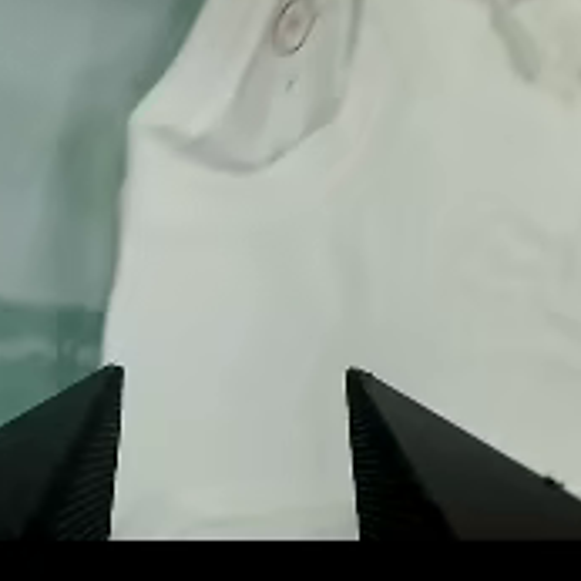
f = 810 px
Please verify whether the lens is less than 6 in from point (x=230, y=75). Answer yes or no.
No.
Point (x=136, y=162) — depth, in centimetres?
Approx. 28.6 cm.
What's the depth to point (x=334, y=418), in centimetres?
Approx. 41.5 cm.
